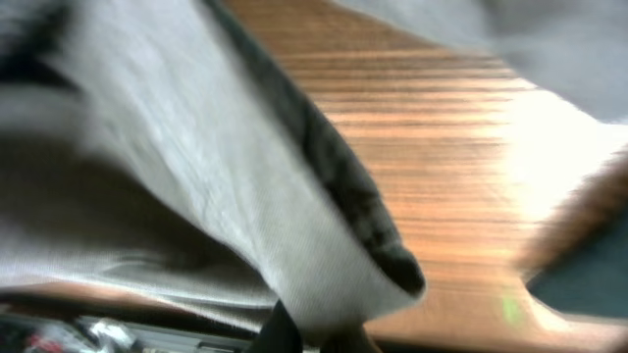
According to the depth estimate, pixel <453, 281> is 19.4 centimetres from the camera.
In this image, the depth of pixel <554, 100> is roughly 11.6 centimetres.
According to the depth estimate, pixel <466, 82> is 11.7 centimetres from the camera.
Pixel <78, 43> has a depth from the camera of 12.6 centimetres.
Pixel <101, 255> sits 17.7 centimetres from the camera.
